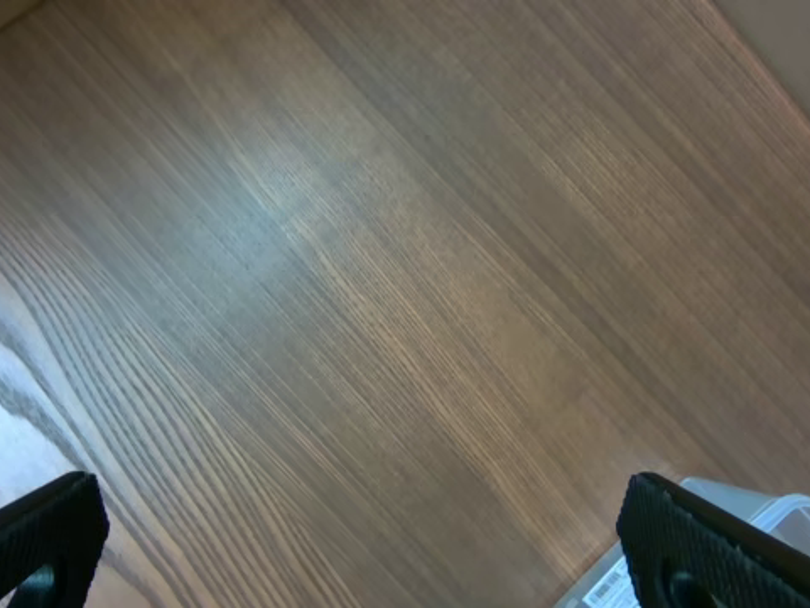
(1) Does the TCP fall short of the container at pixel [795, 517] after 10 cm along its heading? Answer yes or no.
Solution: Yes.
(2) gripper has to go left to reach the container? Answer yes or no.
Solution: No.
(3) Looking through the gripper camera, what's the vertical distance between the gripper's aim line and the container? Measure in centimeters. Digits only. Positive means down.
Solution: +18.6
